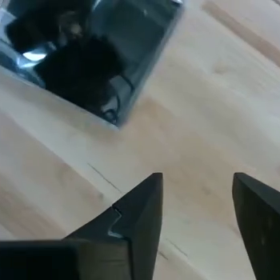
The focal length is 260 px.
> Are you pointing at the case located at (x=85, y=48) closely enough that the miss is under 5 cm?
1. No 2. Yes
1
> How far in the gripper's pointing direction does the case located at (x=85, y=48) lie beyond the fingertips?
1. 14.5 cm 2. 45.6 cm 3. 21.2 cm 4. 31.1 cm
1
